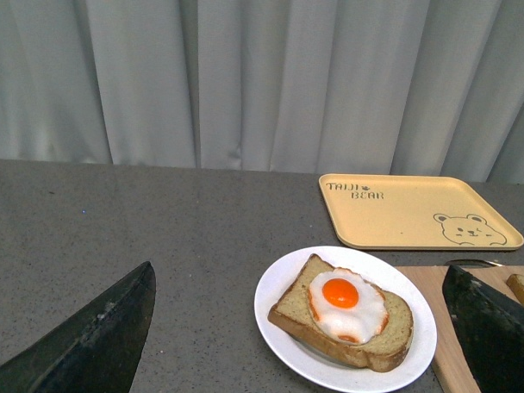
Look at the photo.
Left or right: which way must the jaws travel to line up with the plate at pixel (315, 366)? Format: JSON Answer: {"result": "right"}
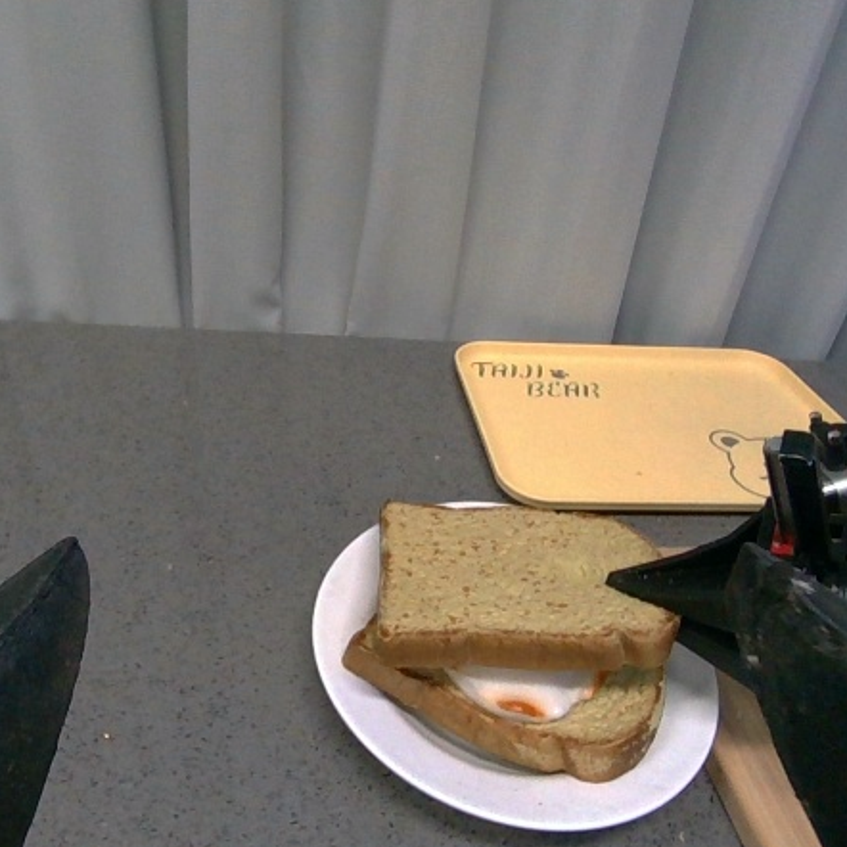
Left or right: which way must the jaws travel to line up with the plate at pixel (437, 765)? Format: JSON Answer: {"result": "right"}
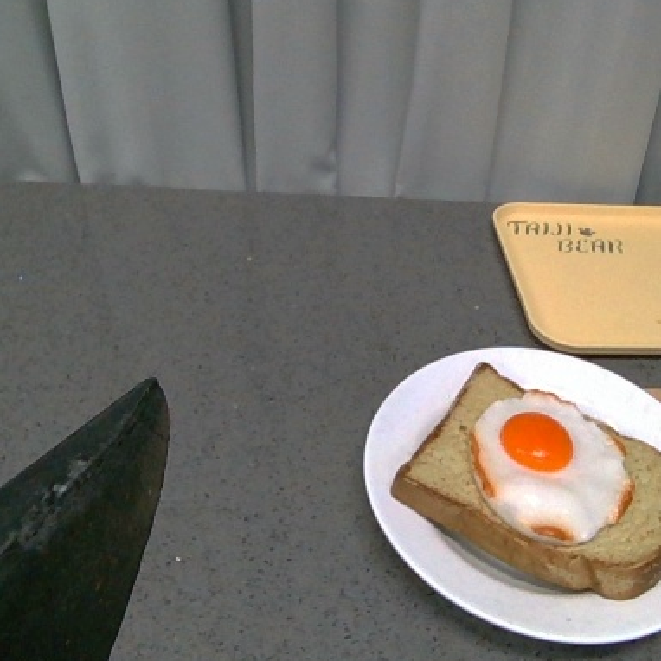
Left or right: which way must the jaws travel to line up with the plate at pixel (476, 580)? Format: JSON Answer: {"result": "right"}
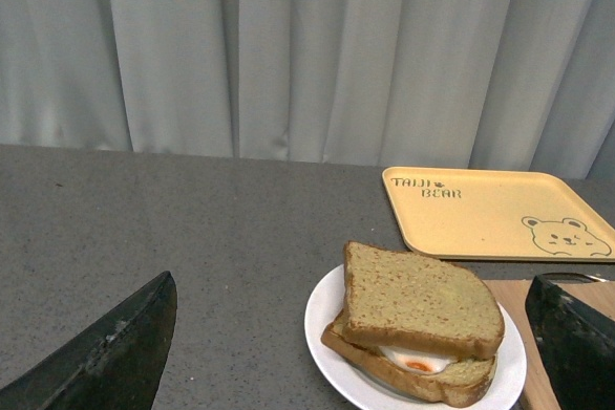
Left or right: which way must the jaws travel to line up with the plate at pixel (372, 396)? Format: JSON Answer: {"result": "right"}
